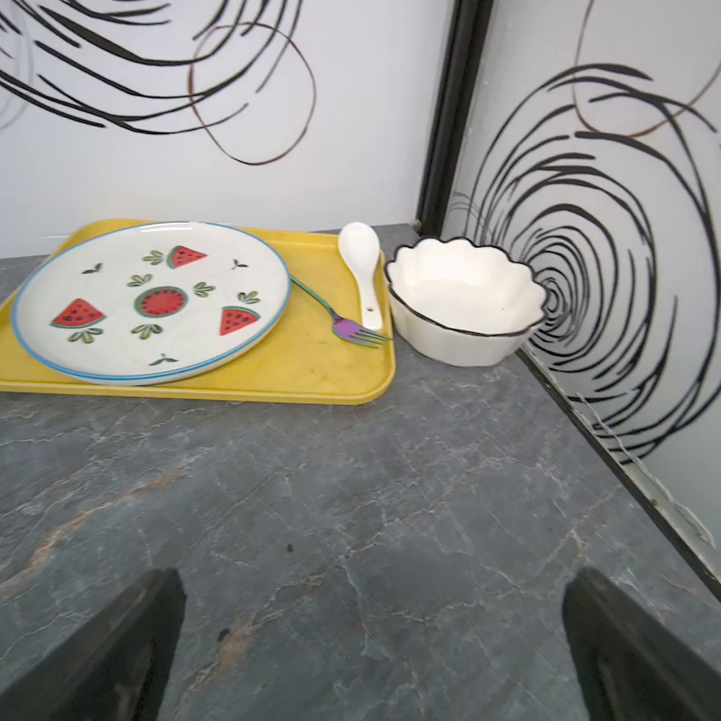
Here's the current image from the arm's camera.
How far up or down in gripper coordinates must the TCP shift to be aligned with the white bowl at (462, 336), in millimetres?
Down by 32 mm
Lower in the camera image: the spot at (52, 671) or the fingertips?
The spot at (52, 671)
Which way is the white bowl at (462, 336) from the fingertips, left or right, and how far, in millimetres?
Right by 65 mm
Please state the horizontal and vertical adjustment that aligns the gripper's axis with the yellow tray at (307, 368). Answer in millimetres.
Left by 51 mm, down by 58 mm
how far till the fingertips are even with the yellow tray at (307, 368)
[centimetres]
21 cm
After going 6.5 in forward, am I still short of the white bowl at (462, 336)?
Yes
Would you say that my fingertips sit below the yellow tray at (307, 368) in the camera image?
Yes
